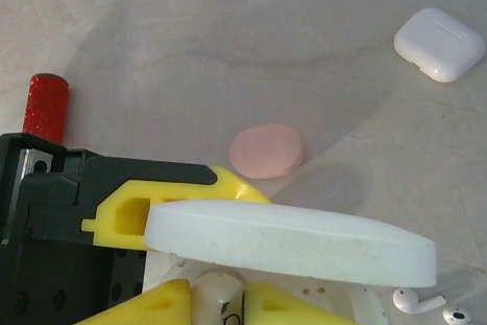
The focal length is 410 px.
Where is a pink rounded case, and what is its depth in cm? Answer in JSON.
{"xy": [267, 151], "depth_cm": 32.8}
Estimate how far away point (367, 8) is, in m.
0.358
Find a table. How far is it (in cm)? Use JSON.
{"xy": [196, 24], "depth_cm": 42.0}
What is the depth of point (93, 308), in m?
0.141
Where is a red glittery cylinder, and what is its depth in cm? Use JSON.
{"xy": [45, 102], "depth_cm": 42.2}
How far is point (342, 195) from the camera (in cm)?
32.1
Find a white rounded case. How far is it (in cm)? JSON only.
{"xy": [439, 44], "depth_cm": 30.8}
